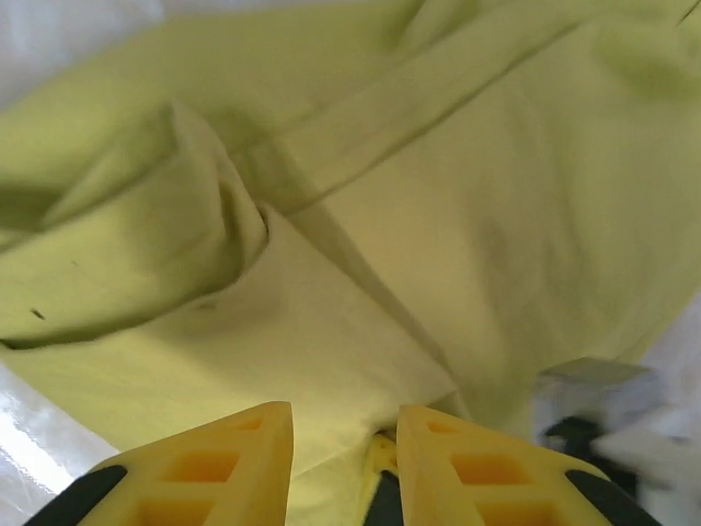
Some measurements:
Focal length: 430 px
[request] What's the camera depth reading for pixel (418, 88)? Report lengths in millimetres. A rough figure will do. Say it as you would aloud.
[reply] one hundred ninety-nine millimetres
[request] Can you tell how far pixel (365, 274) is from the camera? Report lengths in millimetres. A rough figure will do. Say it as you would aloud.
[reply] two hundred three millimetres
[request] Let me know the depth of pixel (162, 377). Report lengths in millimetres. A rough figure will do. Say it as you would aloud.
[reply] one hundred sixty-two millimetres
